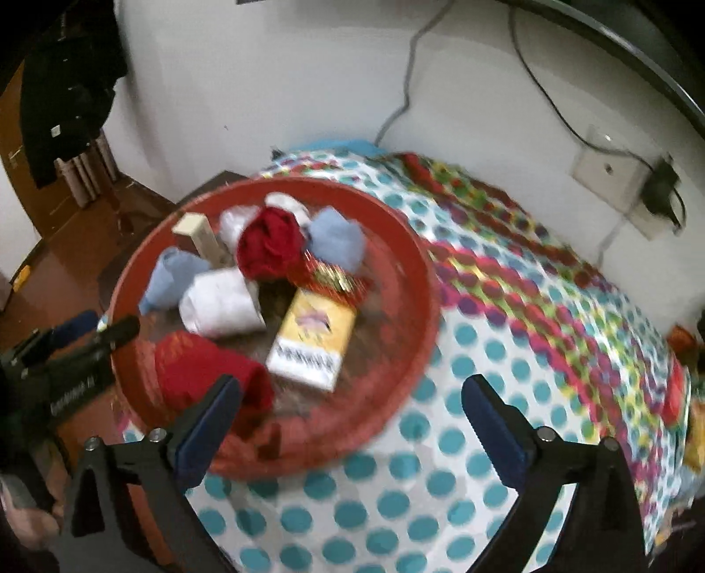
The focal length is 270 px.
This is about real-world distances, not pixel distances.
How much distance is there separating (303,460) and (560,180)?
42.2 centimetres

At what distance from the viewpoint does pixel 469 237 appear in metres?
0.318

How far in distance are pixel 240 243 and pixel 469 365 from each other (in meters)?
0.217

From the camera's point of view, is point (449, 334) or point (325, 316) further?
point (449, 334)

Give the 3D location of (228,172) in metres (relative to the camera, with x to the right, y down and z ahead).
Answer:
(-0.351, -0.363, 0.656)

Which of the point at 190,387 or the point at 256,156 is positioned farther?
the point at 256,156

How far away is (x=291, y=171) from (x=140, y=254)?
0.761ft

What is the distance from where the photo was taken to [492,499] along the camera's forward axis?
0.154 metres

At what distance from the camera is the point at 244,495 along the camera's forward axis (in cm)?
15.4

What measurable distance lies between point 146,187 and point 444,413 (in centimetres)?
199.0

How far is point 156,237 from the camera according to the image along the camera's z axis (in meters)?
0.255

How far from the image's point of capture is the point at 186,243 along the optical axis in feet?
0.750

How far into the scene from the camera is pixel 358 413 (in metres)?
0.197

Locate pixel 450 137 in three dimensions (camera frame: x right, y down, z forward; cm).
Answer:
(14.2, -23.2, 32.1)

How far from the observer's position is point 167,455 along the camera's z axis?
56mm

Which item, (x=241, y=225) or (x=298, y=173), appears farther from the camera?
(x=298, y=173)

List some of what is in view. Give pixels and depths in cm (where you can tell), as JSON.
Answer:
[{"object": "round red tray", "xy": [414, 282], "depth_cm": 25.5}, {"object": "yellow box", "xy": [311, 340], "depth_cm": 19.9}, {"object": "wall plug", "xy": [661, 190]}, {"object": "polka-dot cloth", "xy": [507, 353], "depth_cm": 23.1}, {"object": "brown box", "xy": [198, 238], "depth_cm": 23.1}]

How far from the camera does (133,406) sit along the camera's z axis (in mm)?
150
